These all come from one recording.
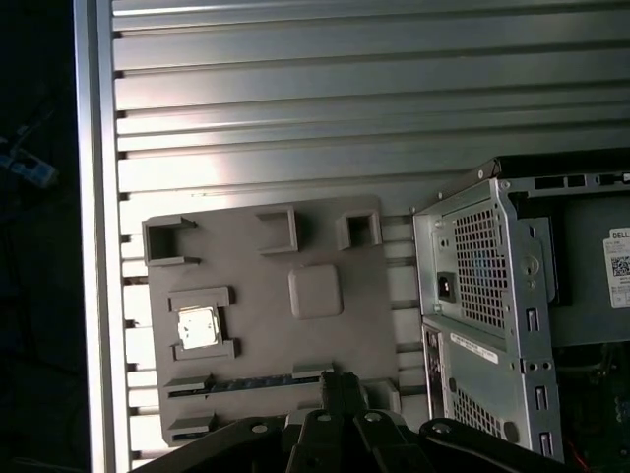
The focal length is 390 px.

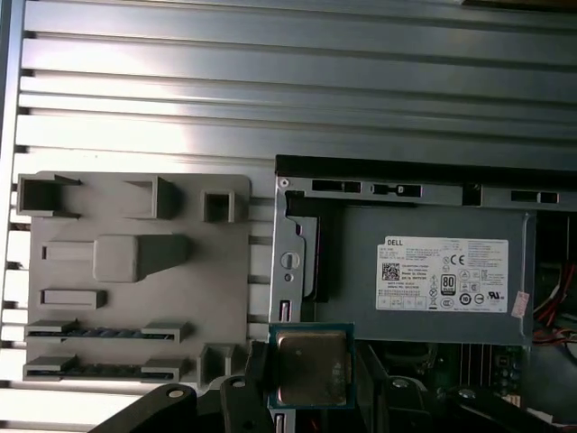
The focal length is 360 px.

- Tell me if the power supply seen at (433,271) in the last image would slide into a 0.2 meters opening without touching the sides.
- Yes.
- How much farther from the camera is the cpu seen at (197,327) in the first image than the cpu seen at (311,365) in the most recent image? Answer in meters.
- 0.188 meters.
